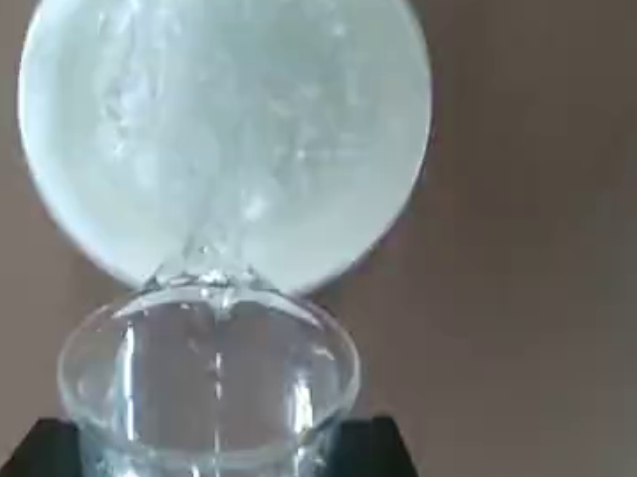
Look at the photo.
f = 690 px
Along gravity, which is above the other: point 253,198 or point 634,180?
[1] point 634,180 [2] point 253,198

2

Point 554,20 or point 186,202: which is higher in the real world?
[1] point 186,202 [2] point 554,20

1

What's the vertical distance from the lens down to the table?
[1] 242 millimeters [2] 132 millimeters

1

